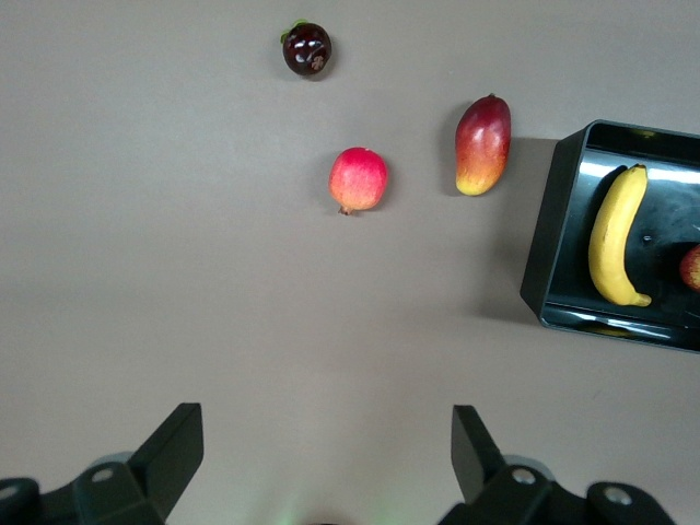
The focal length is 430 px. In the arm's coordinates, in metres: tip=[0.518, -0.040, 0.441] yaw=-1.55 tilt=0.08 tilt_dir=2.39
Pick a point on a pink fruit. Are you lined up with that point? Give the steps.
Pink fruit: pixel (358, 177)
Where the gripper would land: (364, 264)
Offset right in the picture ≈ -0.003 m
Offset up in the picture ≈ 0.118 m
Picture right, in the arm's axes = (cos(yaw), sin(yaw)) = (cos(-1.55), sin(-1.55)) = (0.021, -1.000)
Picture up, in the arm's axes = (-sin(yaw), cos(yaw)) = (1.000, 0.021)
Move = offset right × picture right + offset up × picture up = -0.003 × (0.021, -1.000) + 0.118 × (1.000, 0.021) = (0.118, 0.005) m
Goal = tip + move = (0.518, -0.040) + (0.118, 0.005) = (0.636, -0.035) m
Distance to move = √(0.118² + 0.005²) = 0.118 m
Lined up (within 0.02 m)? 0.118 ≥ 0.02, so no
